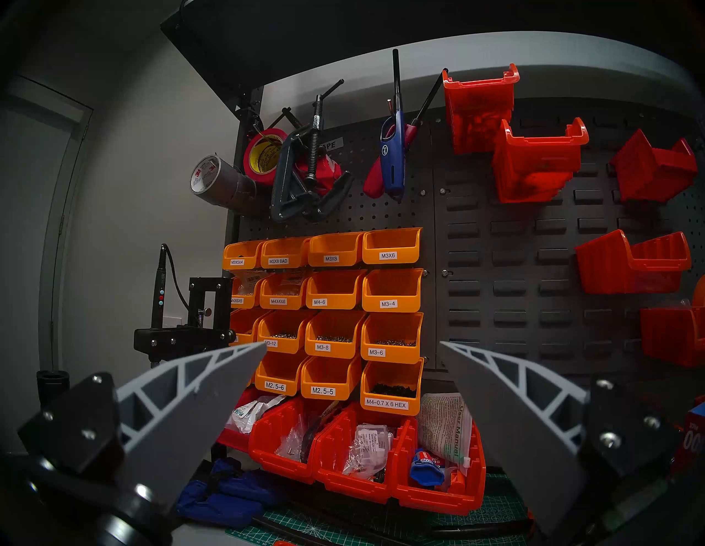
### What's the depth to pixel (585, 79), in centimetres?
49.2 cm, roughly.

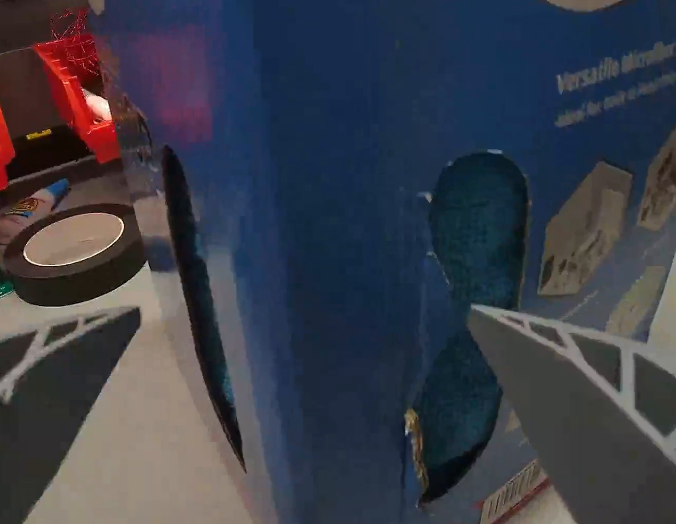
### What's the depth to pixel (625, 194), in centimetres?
15.7 cm, roughly.

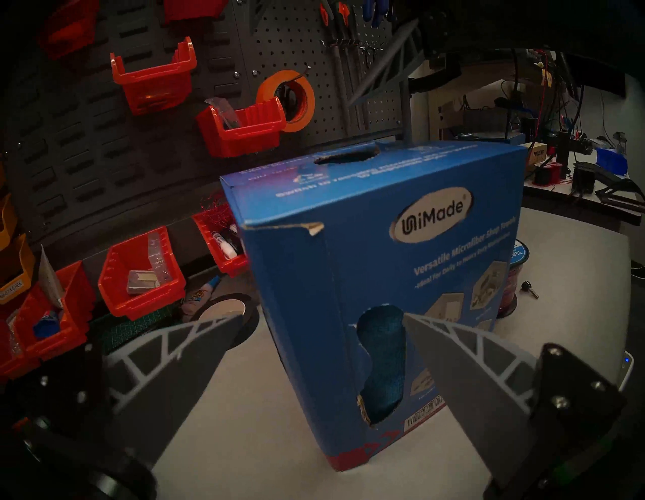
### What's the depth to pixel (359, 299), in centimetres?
11.6 cm, roughly.

